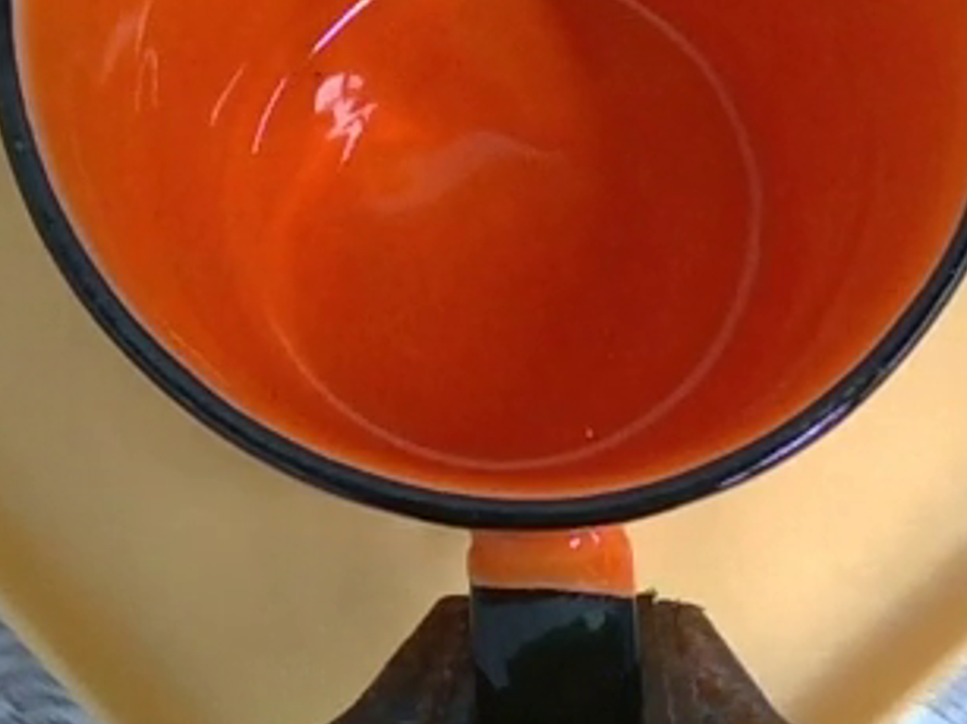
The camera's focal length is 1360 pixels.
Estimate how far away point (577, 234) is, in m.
0.174
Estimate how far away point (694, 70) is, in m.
0.167
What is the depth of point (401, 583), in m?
0.200
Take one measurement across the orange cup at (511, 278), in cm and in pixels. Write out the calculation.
Real size ≈ 7.3 cm
Endpoints: (70, 278), (959, 278)
Apparent size = 959 − 70 = 889 px
